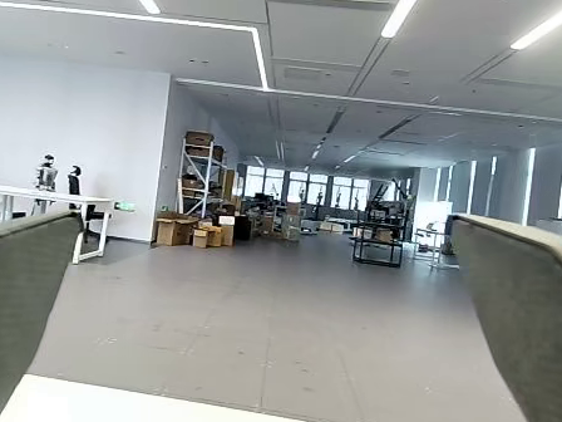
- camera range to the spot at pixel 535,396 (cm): 7.1
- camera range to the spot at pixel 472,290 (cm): 9.0
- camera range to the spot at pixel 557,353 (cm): 6.6
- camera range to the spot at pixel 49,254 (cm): 8.2
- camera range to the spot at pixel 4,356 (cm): 6.9
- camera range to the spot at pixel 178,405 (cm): 45.3
